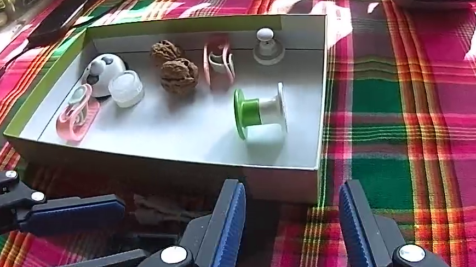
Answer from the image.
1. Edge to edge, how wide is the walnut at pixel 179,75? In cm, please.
About 2.9 centimeters.
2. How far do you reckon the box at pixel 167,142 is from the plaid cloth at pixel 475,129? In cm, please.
Around 21.7 centimeters.
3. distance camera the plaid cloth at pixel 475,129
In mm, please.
Roughly 212 millimeters from the viewpoint.
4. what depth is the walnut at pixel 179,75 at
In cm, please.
It's 24.1 centimeters away.
